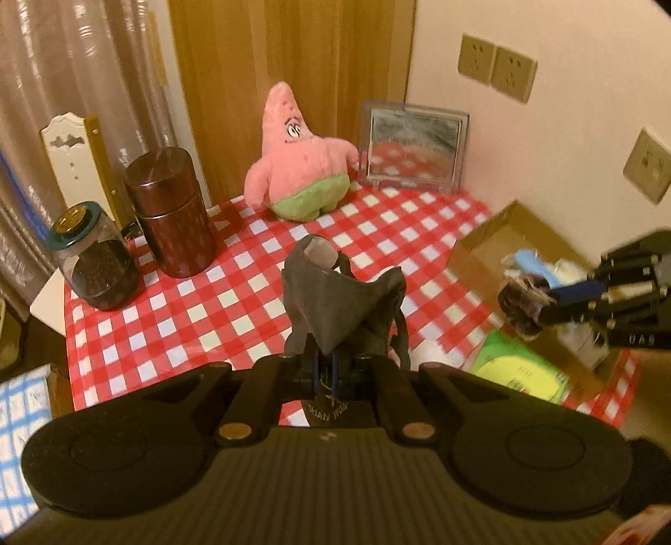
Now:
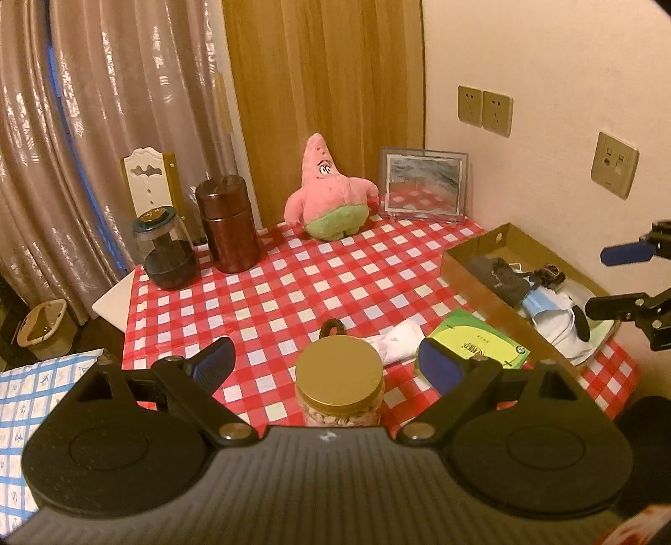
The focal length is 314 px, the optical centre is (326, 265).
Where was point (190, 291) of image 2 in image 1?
[135, 311]
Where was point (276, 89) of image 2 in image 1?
[230, 26]
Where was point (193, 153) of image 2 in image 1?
[121, 111]
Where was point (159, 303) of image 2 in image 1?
[101, 331]
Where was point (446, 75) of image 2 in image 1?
[445, 19]
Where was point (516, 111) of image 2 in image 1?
[539, 77]
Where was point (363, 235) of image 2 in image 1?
[343, 211]
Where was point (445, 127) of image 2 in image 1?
[436, 75]
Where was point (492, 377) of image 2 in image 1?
on the gripper
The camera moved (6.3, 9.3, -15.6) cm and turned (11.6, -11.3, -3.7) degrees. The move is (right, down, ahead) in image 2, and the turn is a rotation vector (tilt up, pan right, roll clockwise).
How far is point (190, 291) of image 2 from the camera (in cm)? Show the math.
Match in image 1: (135, 311)
Lens distortion: too large to triangulate
Depth ≈ 62.6 cm
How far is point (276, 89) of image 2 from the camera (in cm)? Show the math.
Match in image 1: (230, 26)
Lens distortion: too large to triangulate
Depth ≈ 61.8 cm
